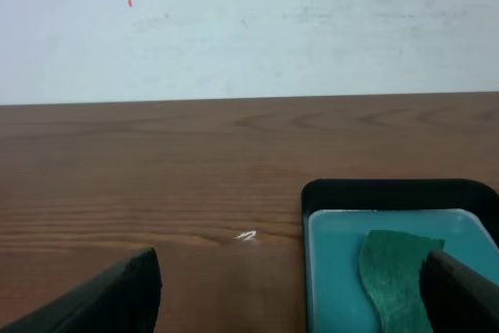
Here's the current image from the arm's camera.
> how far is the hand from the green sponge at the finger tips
about 19.7cm
